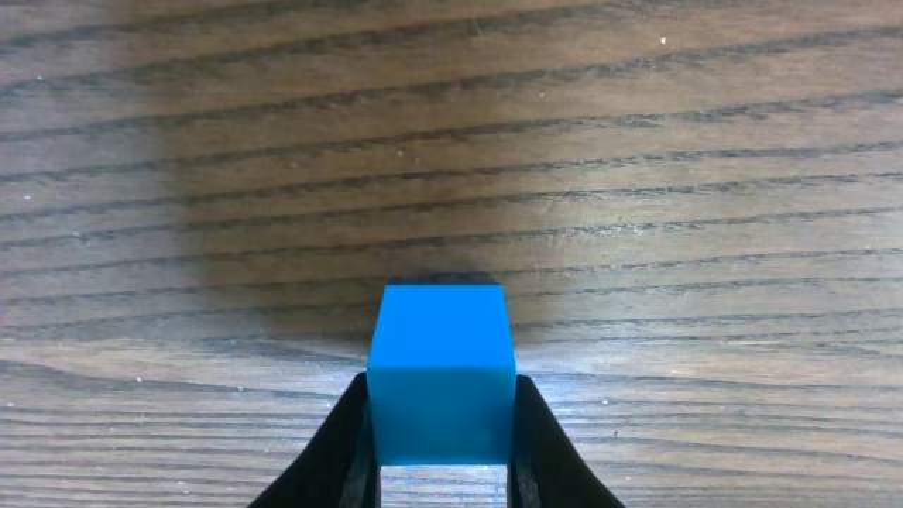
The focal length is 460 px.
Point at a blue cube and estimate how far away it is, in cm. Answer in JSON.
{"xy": [440, 366], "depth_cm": 7.7}
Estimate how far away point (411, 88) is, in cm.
8.5
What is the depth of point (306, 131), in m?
0.088
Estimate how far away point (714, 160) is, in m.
0.092
